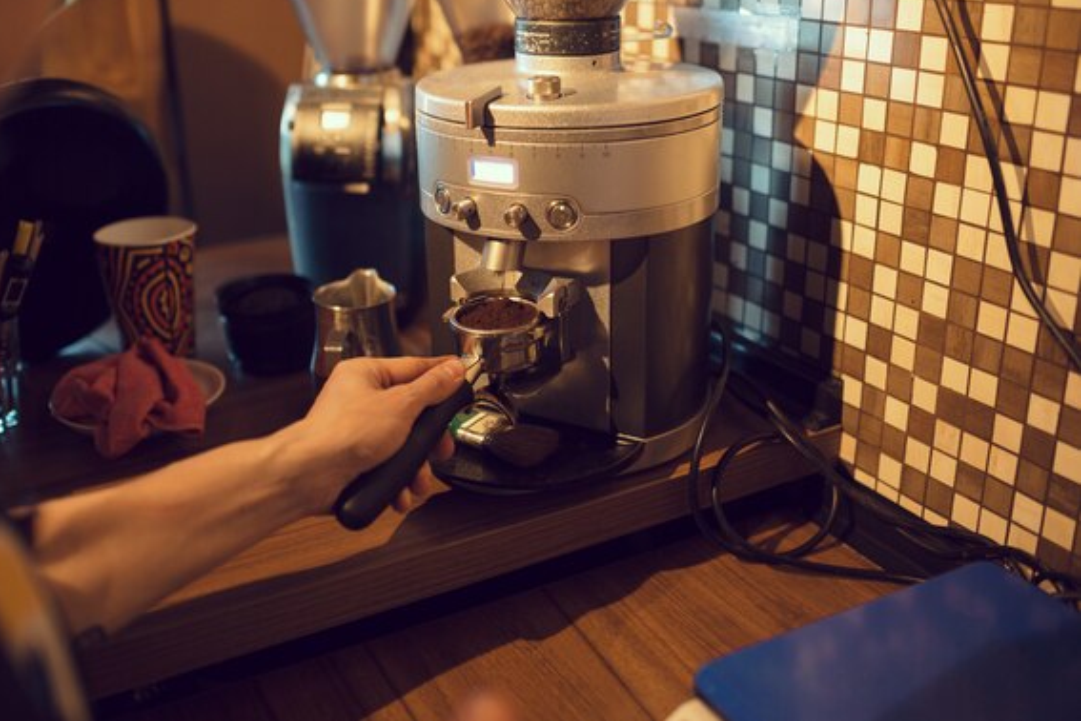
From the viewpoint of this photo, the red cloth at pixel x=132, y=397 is 1367mm away.
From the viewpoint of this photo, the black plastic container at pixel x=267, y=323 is 1471mm away.
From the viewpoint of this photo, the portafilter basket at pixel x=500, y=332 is 1207mm away.
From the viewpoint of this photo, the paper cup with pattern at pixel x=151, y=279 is 1473mm away.
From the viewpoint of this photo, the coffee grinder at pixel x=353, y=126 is 1519mm away.
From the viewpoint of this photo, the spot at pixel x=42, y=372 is 1505mm away.
